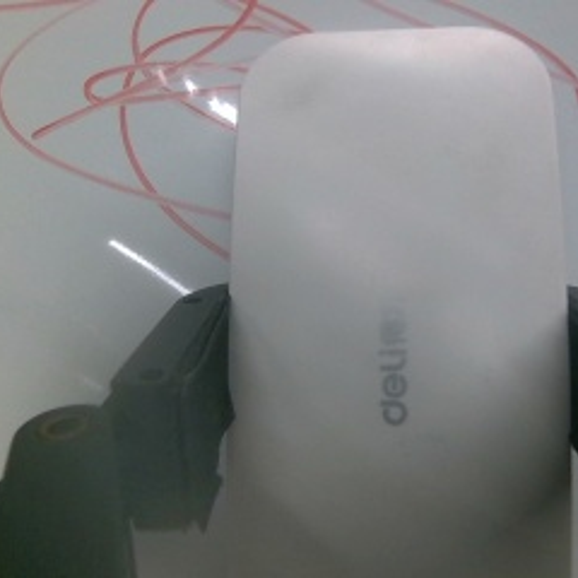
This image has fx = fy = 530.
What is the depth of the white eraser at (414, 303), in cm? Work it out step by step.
Real size ≈ 5.7 cm
Edges: (232, 303), (564, 303)
Apparent size = 564 - 232 = 332 px
Distance = focal length × real size / apparent size = 530 × 5.7 / 332 = 9.1 cm
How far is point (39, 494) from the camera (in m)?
0.054
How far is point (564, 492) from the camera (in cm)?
8.7
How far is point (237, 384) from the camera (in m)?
0.091
